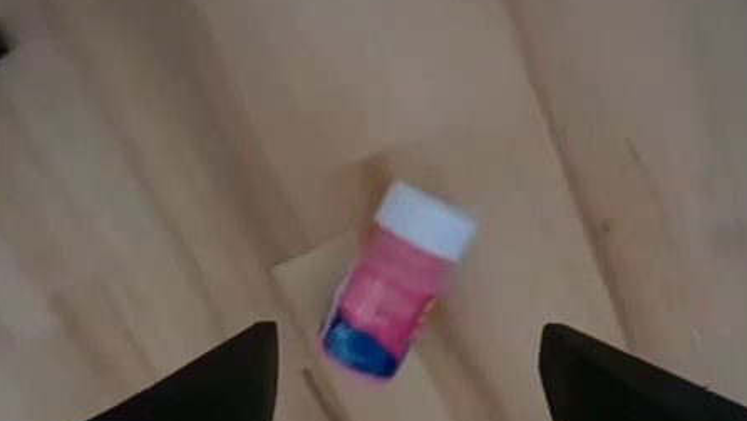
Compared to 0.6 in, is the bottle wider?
Yes.

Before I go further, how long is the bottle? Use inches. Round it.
Roughly 3 in.

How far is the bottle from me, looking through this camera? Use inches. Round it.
Roughly 8 in.

